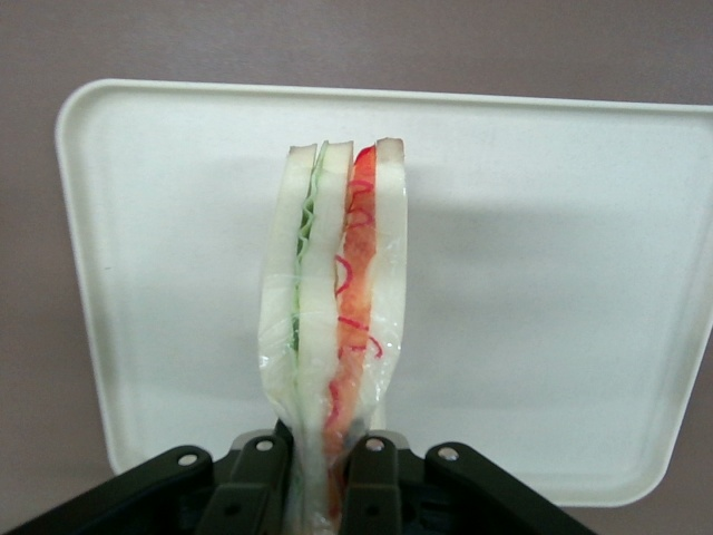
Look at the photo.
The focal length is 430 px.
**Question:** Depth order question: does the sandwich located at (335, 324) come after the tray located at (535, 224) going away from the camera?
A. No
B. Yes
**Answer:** A.

